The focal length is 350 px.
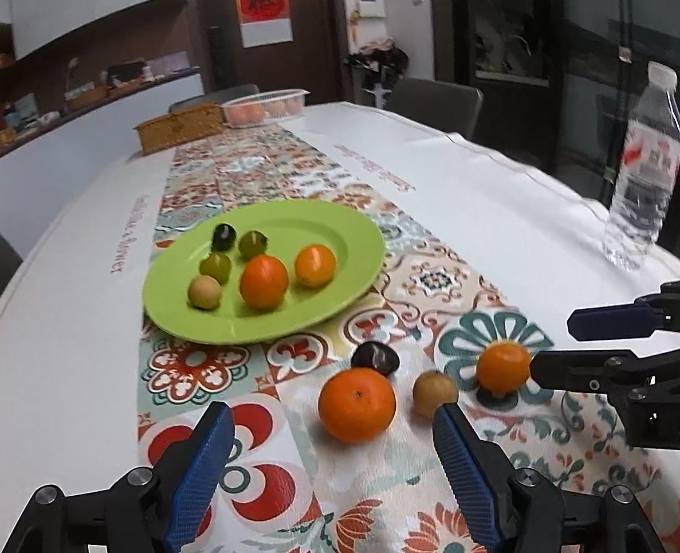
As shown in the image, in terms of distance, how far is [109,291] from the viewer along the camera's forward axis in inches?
12.82

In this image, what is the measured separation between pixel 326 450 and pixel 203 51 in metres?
2.333

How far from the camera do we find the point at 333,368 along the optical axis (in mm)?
223

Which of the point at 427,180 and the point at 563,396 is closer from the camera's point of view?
the point at 563,396

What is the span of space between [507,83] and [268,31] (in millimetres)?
1613

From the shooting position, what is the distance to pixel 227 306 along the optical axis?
0.276 meters

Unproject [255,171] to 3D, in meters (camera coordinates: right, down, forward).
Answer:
(-0.143, -0.183, 0.574)

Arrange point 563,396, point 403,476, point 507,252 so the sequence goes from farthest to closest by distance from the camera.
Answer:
point 507,252
point 563,396
point 403,476

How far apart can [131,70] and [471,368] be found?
226.9cm

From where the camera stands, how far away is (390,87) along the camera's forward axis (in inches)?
79.77

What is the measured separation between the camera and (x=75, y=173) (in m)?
1.514

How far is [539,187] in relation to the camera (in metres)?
0.465

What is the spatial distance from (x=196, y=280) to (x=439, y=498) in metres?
0.233

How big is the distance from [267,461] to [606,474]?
20.0cm

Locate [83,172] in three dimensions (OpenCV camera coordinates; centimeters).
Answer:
(-141.9, -63.0, 153.7)

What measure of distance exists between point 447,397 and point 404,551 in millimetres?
84

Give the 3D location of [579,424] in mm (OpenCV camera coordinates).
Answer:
(150, 86, 167)

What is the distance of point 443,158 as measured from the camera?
567 millimetres

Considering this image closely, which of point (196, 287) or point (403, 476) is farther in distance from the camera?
point (196, 287)

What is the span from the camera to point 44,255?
44.4 cm

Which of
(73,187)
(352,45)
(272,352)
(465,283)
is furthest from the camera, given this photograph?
(352,45)

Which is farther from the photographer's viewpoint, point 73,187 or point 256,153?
point 73,187

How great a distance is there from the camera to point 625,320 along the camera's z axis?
139 mm
